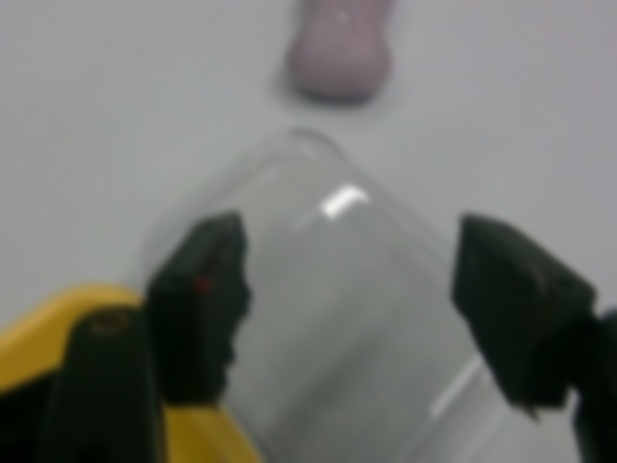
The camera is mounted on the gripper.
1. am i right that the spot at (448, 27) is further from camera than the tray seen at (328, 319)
Yes.
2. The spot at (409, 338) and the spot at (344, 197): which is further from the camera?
spot at (344, 197)
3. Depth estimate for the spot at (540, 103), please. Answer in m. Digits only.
0.205
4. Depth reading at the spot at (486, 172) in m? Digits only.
0.187
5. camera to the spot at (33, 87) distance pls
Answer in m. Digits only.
0.228
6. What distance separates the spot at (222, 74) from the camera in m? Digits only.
0.225
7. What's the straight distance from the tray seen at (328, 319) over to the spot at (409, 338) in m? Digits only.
0.031
